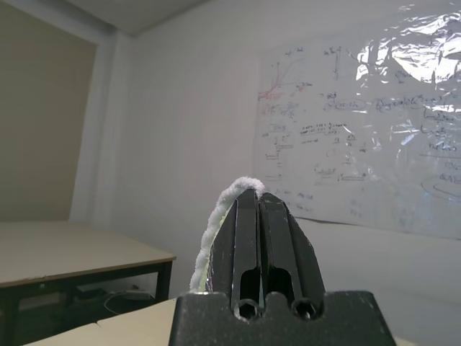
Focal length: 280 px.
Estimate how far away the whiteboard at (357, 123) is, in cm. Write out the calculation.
Actual size: about 74.9 cm
Edges: (357, 26), (357, 224)
Size in pixels = 224 - 26 = 198 px
Depth = focal length * actual size / size in pixels = 280 * 74.9 / 198 = 105.9 cm
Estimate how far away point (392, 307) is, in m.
0.936
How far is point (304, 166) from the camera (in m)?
1.166
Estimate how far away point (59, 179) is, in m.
1.984
